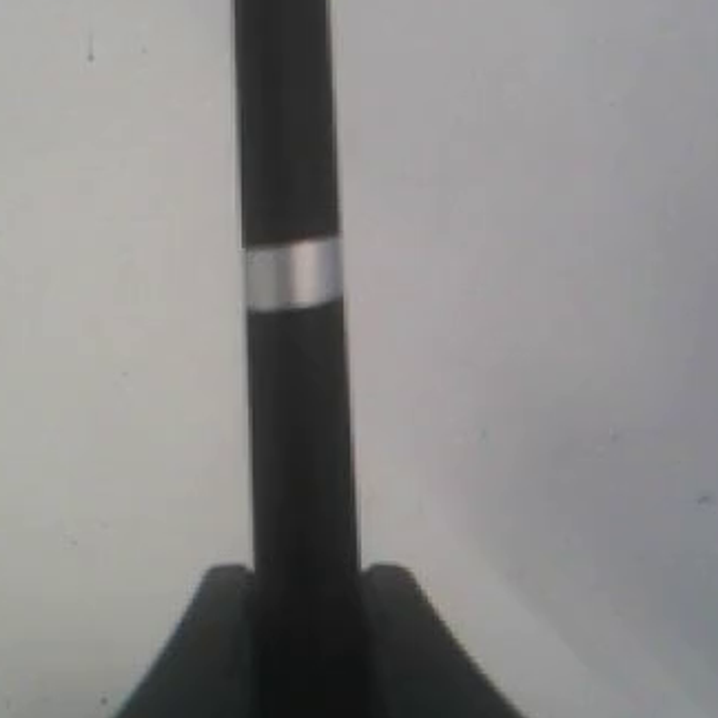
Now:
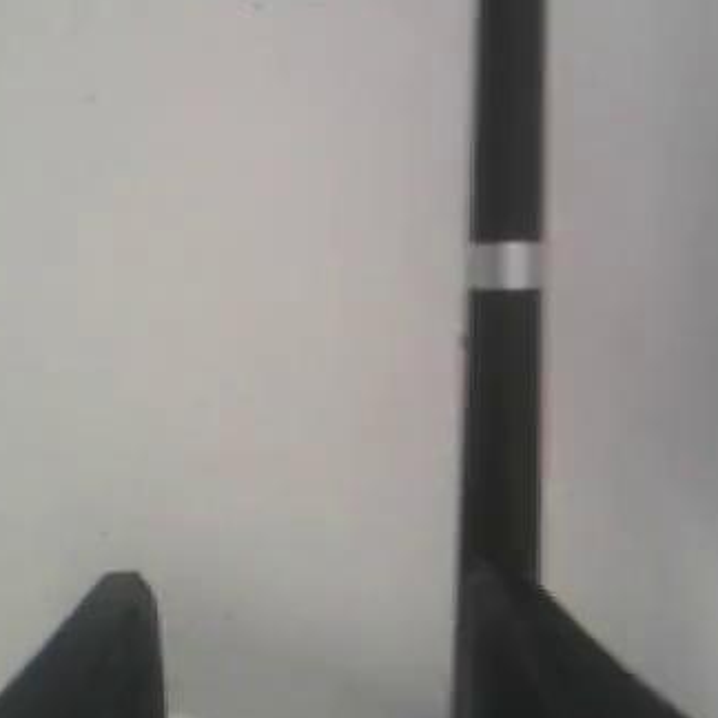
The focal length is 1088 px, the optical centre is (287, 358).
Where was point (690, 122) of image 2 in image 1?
[500, 121]
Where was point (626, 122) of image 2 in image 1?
[441, 128]
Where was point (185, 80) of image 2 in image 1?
[33, 135]
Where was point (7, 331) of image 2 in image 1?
out of view
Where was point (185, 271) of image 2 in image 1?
[50, 329]
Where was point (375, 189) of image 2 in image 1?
[218, 224]
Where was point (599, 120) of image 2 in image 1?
[417, 129]
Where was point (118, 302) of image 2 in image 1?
out of view
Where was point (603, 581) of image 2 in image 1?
[470, 607]
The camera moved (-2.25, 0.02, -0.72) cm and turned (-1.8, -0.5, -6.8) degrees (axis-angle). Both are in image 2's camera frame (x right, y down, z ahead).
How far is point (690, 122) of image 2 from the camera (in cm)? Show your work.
Same point in image 1: (500, 121)
Lens distortion: small
Corrected for the turn = (500, 121) rotated by (1.8, 0.5, 6.8) degrees = (540, 112)
Disparity in x = 540 - 690 = -150 px
Pixels from centre = 540 - 287 = 253 px
Depth = (focal length * move right - pixels from centre * move ahead) / disparity = (1088 * (-2.25) - 253 * (-0.72)) / (-150) = (-2448 - (-182.16)) / (-150) = -2265.84 / (-150) = 15.1 cm
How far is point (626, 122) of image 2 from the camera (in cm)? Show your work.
Same point in image 1: (441, 128)
Lens distortion: small
Corrected for the turn = (441, 128) rotated by (1.8, 0.5, 6.8) degrees = (480, 112)
Disparity in x = 480 - 626 = -146 px
Pixels from centre = 480 - 287 = 193 px
Depth = (focal length * move right - pixels from centre * move ahead) / disparity = (1088 * (-2.25) - 193 * (-0.72)) / (-146) = (-2448 - (-138.96)) / (-146) = -2309.04 / (-146) = 15.8 cm
